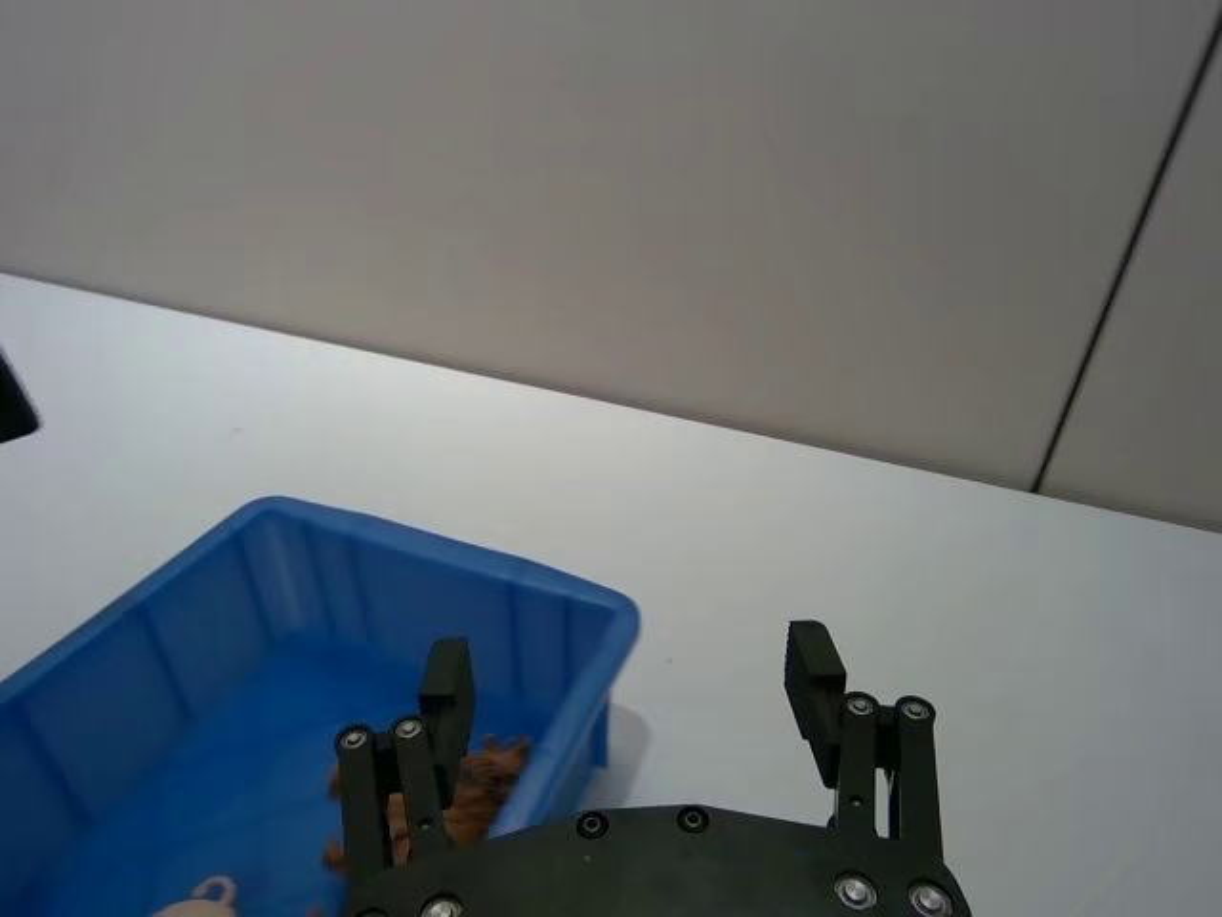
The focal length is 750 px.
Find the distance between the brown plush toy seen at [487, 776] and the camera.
261 millimetres
